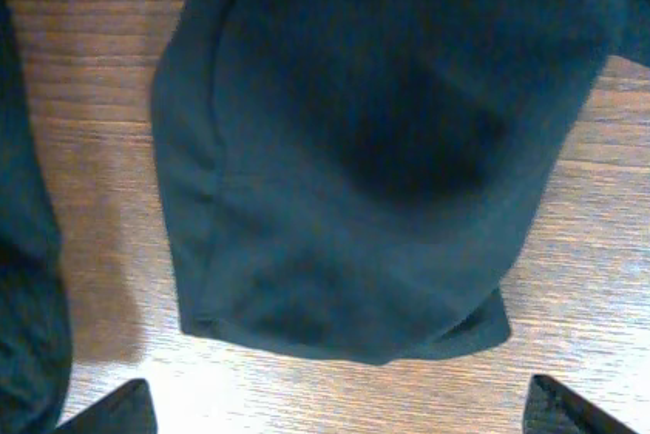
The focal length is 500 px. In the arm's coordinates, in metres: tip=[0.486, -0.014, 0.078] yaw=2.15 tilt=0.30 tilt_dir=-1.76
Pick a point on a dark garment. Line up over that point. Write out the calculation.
Dark garment: pixel (375, 77)
Where the gripper would land: (391, 273)
Gap right in the image ≈ -0.007 m
Gap up in the image ≈ 0.063 m
Image right, in the arm's axes = (cos(yaw), sin(yaw)) = (cos(2.15), sin(2.15)) = (-0.547, 0.837)
Image up, in the arm's axes = (-sin(yaw), cos(yaw)) = (-0.837, -0.547)
Move = gap right * image right + gap up * image up = -0.007 * (-0.547, 0.837) + 0.063 * (-0.837, -0.547) = (-0.049, -0.040) m
Target = tip + move = (0.486, -0.014) + (-0.049, -0.040) = (0.437, -0.054) m
Length of the move = sqrt((-0.049)^2 + (-0.040)^2) = 0.063 m
Already lined up (within 0.02 m)? 0.063 >= 0.02, so no
